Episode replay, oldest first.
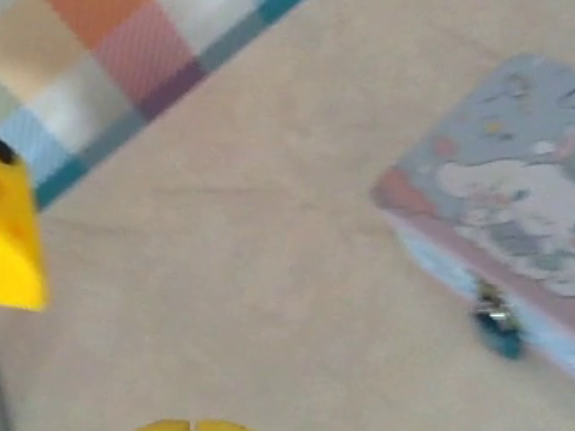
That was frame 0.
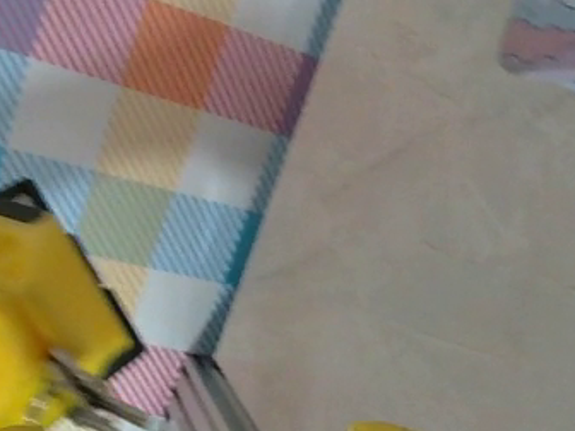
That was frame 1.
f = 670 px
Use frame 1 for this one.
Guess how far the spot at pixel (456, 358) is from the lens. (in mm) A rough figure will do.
410
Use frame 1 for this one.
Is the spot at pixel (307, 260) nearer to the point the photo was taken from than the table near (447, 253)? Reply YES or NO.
NO
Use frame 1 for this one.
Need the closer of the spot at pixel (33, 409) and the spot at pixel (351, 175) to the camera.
spot at pixel (33, 409)
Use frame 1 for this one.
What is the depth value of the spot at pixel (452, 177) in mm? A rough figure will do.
448
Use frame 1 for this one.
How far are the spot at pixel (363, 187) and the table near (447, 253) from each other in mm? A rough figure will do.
113
